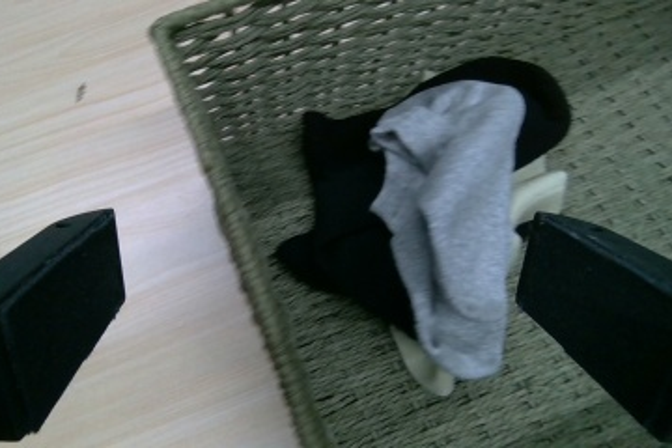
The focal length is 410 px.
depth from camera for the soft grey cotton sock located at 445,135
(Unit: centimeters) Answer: 20.6 cm
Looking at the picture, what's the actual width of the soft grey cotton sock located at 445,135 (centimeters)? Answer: 6.1 cm
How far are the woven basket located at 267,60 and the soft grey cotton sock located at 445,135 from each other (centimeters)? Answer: 9.7 cm
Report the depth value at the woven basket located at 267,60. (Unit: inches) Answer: 7.8 in
